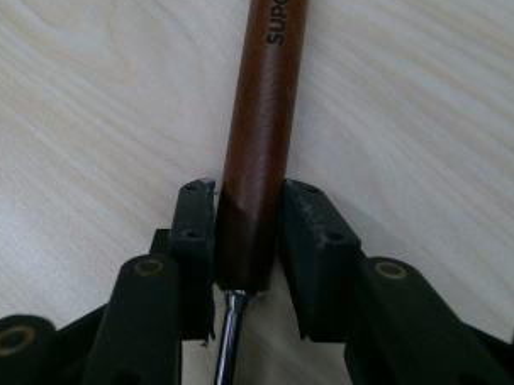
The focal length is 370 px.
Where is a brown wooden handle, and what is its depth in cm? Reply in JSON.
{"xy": [263, 106], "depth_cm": 8.8}
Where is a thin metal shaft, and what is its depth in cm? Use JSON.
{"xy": [231, 334], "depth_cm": 8.2}
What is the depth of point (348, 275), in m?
0.070
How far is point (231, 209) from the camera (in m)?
0.087
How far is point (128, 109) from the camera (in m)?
0.122
